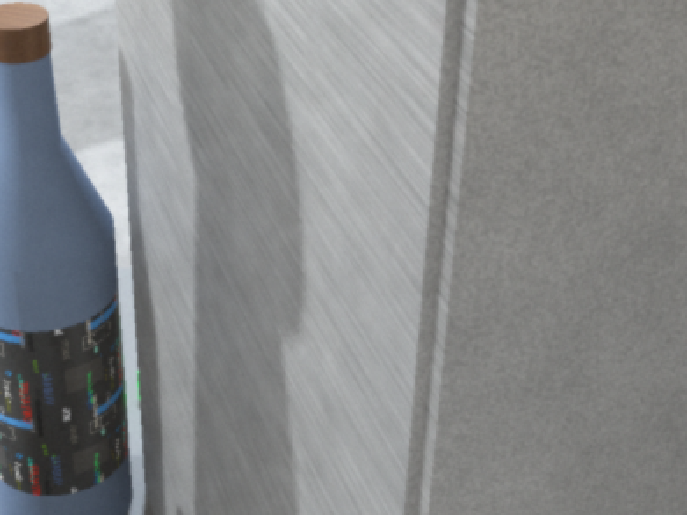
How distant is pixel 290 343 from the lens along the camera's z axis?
0.41 meters

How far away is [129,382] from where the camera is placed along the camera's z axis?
0.85m

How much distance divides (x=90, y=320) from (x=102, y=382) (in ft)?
0.14

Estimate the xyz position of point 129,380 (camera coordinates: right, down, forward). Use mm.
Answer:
(-138, 79, 848)

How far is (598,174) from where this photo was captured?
0.29 meters

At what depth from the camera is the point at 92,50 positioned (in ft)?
8.71

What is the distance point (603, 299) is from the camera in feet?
1.02

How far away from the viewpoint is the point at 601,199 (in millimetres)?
292

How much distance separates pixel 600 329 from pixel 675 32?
3.05 inches

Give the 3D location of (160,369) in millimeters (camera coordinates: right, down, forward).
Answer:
(-90, 55, 647)

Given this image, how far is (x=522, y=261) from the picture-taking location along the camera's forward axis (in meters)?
0.29

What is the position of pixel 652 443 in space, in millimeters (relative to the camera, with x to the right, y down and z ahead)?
(81, 49, 347)

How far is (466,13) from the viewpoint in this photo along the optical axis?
257 millimetres

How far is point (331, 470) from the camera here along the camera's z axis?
39.2 centimetres
